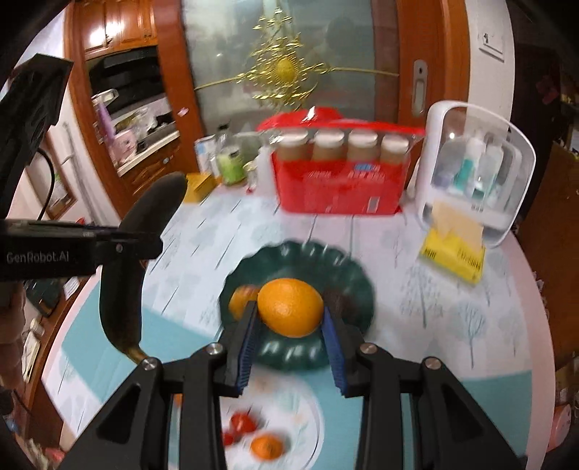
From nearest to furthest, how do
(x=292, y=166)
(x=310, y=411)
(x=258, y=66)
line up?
(x=310, y=411)
(x=292, y=166)
(x=258, y=66)

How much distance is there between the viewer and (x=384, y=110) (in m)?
0.471

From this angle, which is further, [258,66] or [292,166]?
[258,66]

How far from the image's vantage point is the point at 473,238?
1.045 feet

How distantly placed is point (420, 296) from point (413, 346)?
0.311 feet

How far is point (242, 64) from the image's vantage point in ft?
1.509

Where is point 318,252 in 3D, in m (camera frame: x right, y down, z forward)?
(0.050, 0.007, 0.399)

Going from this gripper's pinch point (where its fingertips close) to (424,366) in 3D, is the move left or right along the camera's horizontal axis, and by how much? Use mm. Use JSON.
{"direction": "right", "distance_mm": 49}

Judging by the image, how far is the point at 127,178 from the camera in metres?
1.088

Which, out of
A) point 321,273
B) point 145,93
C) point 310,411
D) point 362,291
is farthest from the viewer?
point 145,93

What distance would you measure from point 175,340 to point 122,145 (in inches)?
56.08

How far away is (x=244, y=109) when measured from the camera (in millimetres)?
569

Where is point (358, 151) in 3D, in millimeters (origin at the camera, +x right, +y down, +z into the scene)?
(127, -183, 374)

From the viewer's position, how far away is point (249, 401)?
0.799ft

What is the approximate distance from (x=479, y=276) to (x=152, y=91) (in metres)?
2.592

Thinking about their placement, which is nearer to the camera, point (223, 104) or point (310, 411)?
point (310, 411)

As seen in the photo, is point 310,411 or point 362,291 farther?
point 362,291

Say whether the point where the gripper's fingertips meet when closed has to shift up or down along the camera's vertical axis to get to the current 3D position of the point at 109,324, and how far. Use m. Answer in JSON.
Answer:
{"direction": "down", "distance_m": 0.023}

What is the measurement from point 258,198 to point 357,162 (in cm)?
29.5

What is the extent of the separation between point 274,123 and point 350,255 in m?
0.294

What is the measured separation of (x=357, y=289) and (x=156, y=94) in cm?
246.0

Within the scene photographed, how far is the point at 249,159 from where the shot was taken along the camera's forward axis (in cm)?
60.5

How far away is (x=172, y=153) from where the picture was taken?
144.8cm

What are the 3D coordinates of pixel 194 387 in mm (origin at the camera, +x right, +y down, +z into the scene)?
(-31, 45, 57)

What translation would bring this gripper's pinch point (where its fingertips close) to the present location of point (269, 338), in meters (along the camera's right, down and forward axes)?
(-0.032, 0.095, 0.175)

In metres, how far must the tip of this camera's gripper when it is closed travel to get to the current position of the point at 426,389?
0.089

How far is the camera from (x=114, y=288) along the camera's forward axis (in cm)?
12.3
